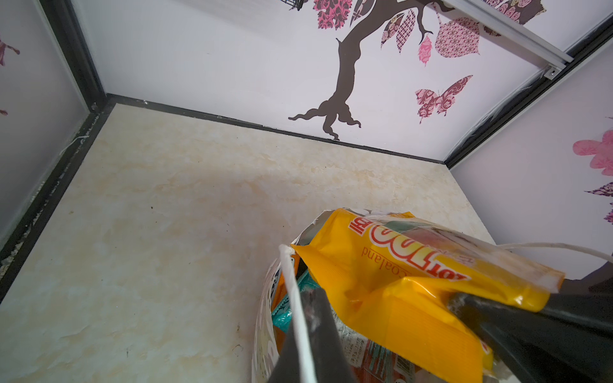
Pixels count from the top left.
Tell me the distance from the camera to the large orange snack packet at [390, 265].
5.5 in
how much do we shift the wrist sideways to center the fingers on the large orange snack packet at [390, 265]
2.1 in right
